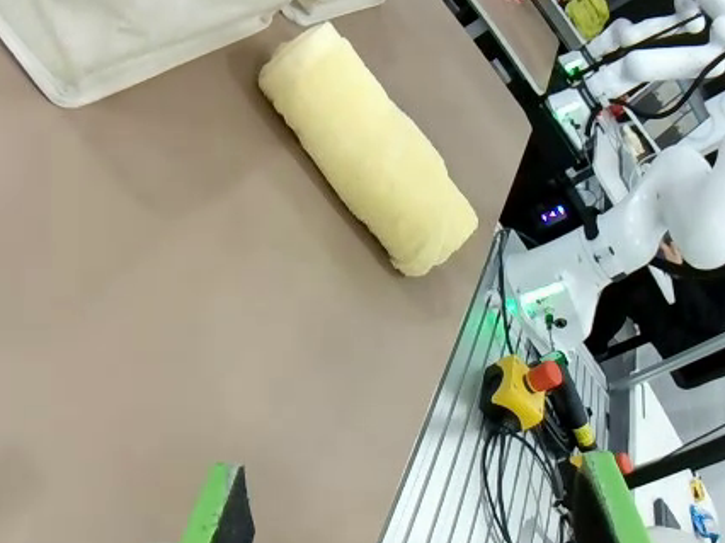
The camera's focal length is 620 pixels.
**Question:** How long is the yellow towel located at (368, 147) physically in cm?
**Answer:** 21.1

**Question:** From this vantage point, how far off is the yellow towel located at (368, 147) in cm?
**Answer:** 45.7

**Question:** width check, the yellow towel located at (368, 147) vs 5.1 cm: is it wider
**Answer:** yes

